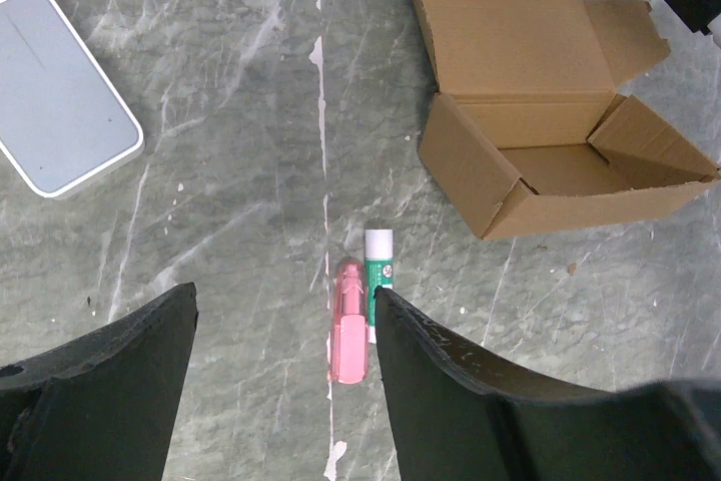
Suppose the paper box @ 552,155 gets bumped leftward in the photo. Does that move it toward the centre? yes
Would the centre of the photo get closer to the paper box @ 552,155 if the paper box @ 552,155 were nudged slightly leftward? yes
